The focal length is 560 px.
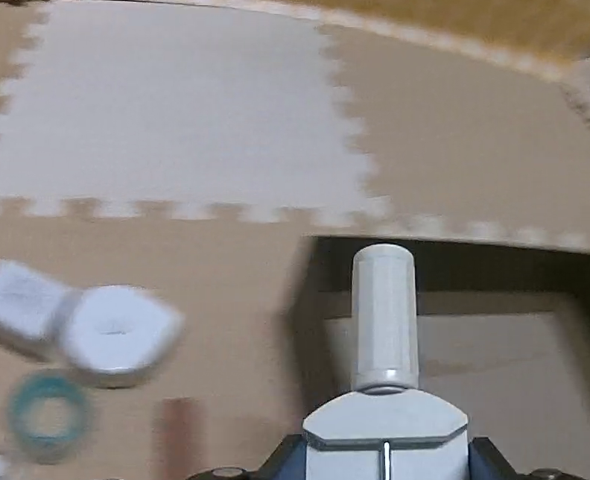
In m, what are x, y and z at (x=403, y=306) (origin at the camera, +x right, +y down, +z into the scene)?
(0.032, 0.020, 0.161)

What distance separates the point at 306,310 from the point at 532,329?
18.0 cm

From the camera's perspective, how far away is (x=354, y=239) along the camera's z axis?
0.896ft

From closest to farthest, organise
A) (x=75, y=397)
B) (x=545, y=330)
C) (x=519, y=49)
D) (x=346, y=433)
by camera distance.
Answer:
(x=346, y=433) → (x=75, y=397) → (x=545, y=330) → (x=519, y=49)

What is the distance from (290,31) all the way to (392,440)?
1.600 feet

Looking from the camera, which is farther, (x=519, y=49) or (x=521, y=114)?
(x=519, y=49)

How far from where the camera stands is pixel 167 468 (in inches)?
9.45

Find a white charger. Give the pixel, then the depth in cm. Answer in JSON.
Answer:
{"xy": [14, 302], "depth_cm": 25.4}

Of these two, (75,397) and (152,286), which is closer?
(75,397)

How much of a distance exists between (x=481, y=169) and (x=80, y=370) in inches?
14.23

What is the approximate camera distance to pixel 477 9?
0.566m

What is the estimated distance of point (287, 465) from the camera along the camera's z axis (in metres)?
0.123

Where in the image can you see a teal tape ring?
[48, 417]

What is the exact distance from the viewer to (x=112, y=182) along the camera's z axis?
0.351 metres

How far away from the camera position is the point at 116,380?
25.6 cm

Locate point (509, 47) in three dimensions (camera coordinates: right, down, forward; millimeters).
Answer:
(251, -245, 619)

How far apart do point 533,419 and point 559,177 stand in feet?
0.934

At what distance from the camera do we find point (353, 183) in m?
0.406

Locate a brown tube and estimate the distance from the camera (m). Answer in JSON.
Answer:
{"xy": [178, 440], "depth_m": 0.250}

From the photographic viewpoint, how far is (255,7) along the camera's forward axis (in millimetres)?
553
